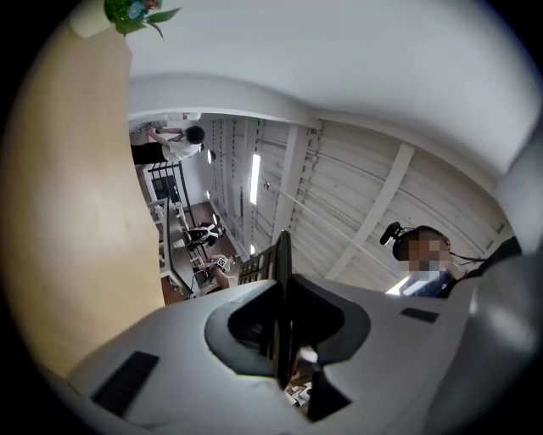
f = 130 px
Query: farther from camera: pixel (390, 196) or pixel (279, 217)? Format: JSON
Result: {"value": "pixel (279, 217)"}
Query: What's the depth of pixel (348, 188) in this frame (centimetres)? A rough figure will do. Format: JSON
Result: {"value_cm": 189}
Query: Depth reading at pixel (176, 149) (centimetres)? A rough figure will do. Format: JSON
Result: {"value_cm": 142}
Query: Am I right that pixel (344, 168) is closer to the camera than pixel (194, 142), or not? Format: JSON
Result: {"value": false}
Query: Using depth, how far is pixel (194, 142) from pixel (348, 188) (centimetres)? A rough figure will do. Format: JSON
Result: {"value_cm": 236}
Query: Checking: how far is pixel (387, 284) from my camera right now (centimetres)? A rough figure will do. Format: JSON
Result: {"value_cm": 162}
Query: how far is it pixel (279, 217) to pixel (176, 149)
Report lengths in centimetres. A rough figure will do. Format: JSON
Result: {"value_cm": 238}
